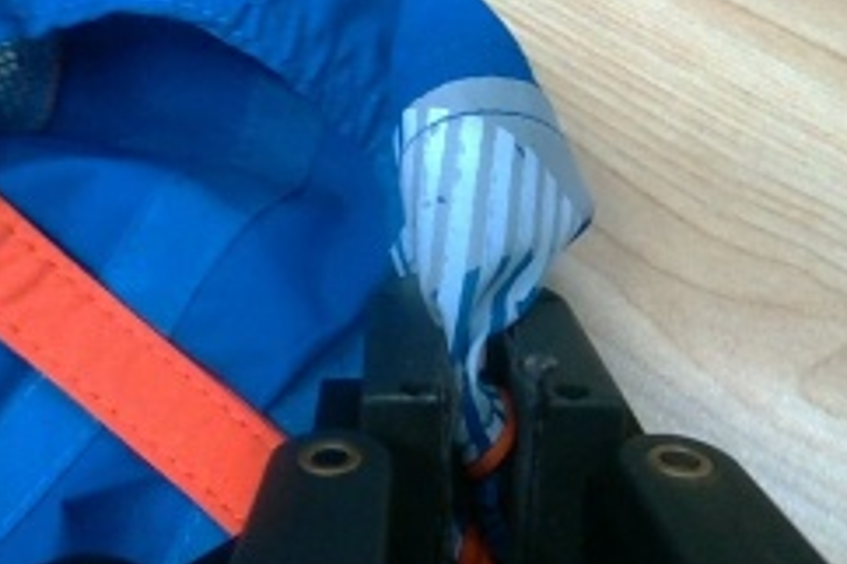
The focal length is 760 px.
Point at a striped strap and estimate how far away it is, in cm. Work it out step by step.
Location: (484, 229)
Edges: (491, 78), (491, 446)
Apparent size = 446 - 78 = 368 px
Actual size ~ 4.4 cm
Distance = focal length * actual size / apparent size = 760 * 4.4 / 368 = 9.1 cm
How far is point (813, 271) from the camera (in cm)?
12.3
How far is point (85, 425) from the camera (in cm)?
9.2
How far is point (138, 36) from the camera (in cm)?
11.2
